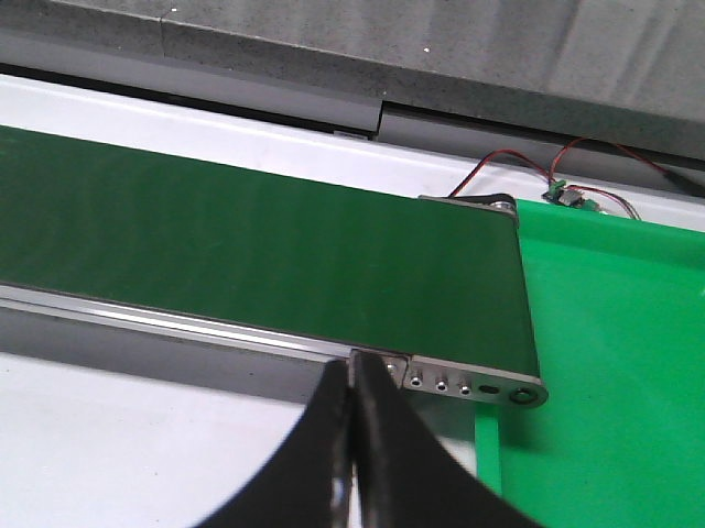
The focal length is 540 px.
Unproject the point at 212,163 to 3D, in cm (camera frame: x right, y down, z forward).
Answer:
(-10.3, -6.6, 40.8)

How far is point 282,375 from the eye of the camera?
0.337 metres

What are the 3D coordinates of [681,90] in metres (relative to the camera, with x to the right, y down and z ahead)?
(0.341, -0.165, 0.562)

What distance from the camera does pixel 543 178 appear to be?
0.574 meters

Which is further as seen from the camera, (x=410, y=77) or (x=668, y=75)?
(x=668, y=75)

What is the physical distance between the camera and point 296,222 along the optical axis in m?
0.375

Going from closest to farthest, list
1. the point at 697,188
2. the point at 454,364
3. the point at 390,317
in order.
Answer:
the point at 454,364 < the point at 390,317 < the point at 697,188

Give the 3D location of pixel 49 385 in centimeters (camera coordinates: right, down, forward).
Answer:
(-18.5, 8.3, 33.7)

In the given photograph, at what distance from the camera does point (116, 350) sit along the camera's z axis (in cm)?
34.3

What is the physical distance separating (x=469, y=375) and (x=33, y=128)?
468mm

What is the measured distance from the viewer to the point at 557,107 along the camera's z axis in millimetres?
524

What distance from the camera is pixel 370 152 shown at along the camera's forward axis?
570mm

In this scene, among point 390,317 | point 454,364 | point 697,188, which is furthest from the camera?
point 697,188

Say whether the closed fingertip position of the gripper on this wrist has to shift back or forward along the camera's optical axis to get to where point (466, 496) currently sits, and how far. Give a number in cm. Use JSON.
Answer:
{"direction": "back", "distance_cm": 5.1}

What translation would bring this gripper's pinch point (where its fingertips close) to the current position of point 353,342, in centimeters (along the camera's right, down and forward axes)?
(-0.1, 2.0, 19.2)

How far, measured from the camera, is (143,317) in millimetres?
307

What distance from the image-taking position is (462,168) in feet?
1.869

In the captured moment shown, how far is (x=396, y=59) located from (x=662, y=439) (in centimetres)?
38.7

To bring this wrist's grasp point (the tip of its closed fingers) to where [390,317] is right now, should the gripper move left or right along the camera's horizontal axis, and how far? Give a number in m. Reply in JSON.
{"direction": "right", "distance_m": 0.022}

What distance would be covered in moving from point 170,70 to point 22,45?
0.150 meters

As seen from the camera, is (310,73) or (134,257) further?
(310,73)

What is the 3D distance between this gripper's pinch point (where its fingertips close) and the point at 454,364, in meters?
0.198

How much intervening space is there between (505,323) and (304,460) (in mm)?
276

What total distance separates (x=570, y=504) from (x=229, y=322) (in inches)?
8.89

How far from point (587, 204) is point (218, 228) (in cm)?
36.2

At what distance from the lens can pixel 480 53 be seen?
56.6 centimetres

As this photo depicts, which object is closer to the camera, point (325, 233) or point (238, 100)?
point (325, 233)
